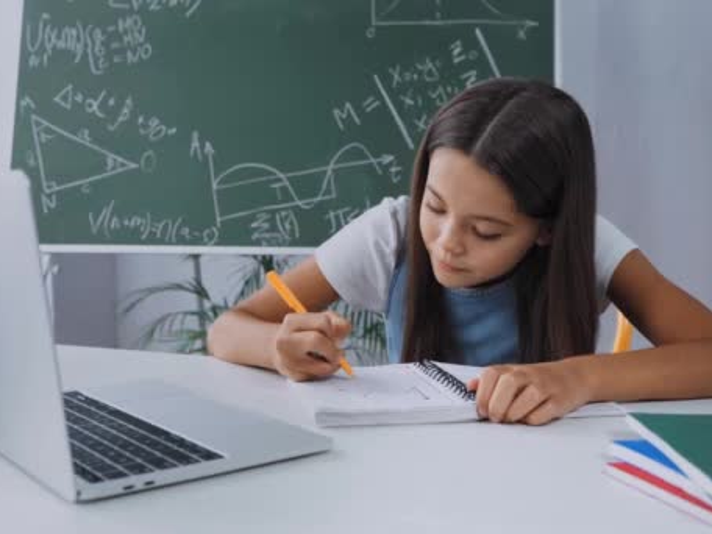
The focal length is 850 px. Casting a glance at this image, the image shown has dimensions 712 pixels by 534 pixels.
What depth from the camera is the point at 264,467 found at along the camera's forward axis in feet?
2.31

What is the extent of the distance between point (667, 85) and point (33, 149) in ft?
5.51

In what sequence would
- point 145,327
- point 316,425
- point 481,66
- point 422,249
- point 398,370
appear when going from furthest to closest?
1. point 145,327
2. point 481,66
3. point 422,249
4. point 398,370
5. point 316,425

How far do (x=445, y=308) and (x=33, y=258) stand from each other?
0.98 m

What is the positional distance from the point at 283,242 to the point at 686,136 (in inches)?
39.3

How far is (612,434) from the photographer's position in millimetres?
846

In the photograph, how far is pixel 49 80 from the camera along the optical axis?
7.74ft

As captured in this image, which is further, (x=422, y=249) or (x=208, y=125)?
(x=208, y=125)

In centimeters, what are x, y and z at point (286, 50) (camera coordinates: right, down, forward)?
(-18, -55, 217)

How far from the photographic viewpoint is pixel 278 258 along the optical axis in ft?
8.83

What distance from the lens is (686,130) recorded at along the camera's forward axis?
2043 millimetres

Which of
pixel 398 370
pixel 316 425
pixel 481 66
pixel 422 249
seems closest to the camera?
pixel 316 425

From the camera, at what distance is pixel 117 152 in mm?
2289

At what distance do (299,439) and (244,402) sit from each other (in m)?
0.21

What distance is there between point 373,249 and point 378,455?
0.76 metres

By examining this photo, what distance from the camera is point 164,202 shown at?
88.2 inches

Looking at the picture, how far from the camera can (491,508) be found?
24.4 inches

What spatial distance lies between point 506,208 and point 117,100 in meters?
1.45

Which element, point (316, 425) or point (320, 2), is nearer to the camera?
point (316, 425)

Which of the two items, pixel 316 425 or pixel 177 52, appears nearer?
pixel 316 425

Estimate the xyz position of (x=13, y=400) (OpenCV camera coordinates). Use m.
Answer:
(-0.26, 0.10, 0.65)

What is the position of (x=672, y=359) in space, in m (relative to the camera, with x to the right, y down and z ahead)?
(0.38, 0.11, 1.04)

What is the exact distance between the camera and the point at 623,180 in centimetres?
212
